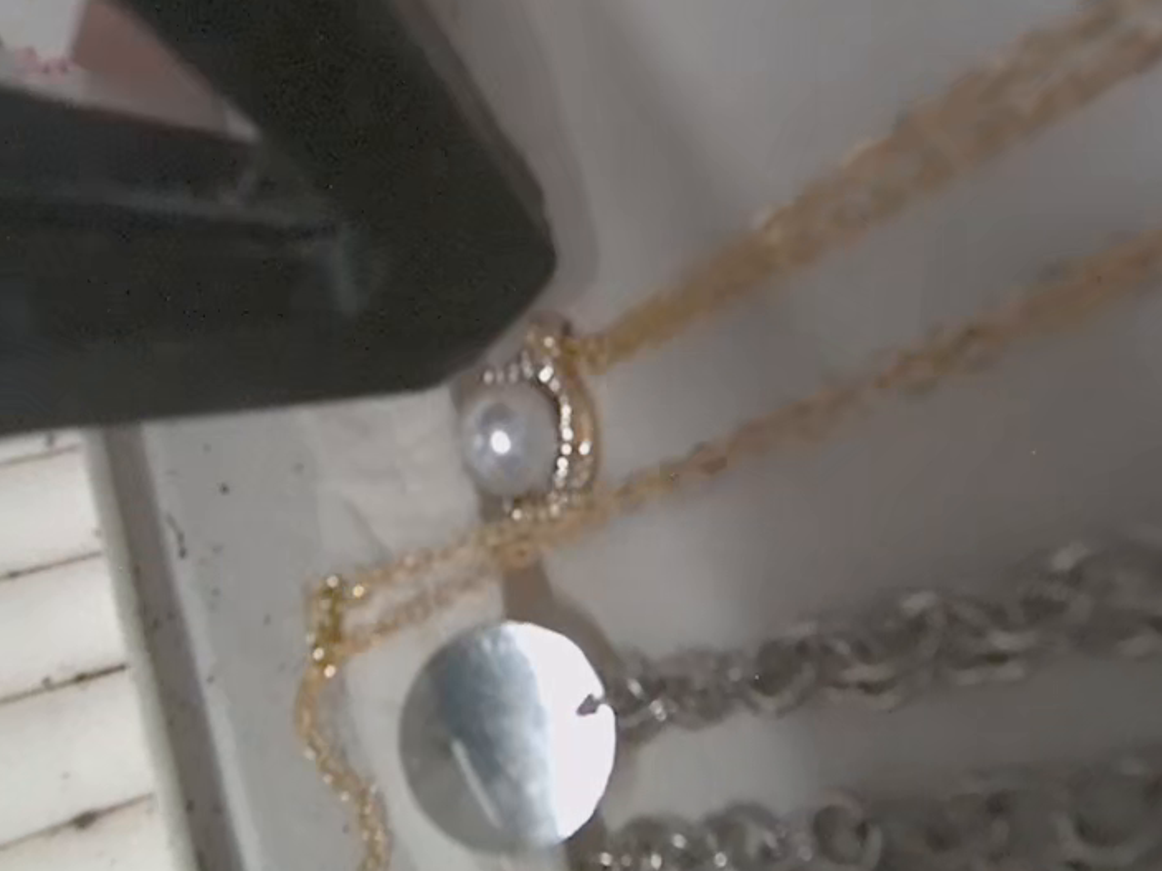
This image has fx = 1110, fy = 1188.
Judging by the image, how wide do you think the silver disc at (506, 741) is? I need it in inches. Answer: Roughly 0.8 inches.
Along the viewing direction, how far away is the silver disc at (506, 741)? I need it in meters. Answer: Roughly 0.094 meters.
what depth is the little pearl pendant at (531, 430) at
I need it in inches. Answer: Roughly 3.8 inches.
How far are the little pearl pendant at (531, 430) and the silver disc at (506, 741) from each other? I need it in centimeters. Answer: Roughly 2.5 centimeters.
